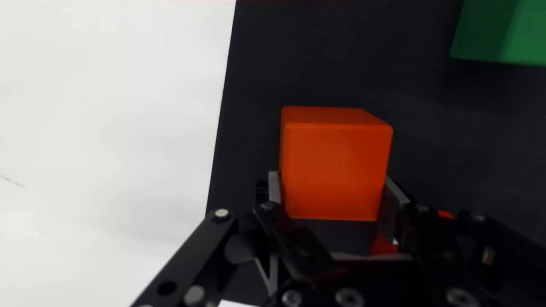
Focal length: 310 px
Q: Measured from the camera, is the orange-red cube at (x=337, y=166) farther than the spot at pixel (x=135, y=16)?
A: no
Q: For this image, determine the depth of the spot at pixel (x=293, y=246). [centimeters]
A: 9.9 centimeters
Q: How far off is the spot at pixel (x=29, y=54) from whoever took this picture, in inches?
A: 8.9 inches
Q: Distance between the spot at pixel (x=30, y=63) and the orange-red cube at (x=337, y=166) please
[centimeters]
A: 23.4 centimeters
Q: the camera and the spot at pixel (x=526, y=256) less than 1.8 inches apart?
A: no
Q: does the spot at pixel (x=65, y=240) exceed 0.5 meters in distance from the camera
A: no
